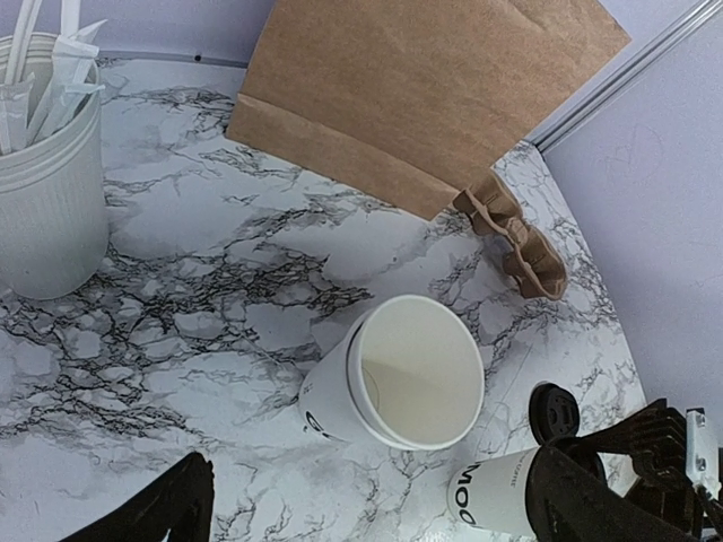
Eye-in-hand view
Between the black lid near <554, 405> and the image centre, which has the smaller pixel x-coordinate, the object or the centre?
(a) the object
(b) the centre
(b) the centre
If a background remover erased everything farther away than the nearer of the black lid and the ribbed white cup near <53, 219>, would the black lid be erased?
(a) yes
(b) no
(a) yes
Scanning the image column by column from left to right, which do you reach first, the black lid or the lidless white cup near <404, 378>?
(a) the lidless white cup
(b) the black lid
(a) the lidless white cup
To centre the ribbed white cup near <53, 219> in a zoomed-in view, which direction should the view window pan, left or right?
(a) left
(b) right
(a) left
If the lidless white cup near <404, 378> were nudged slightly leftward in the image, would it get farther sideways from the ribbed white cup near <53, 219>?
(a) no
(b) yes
(a) no
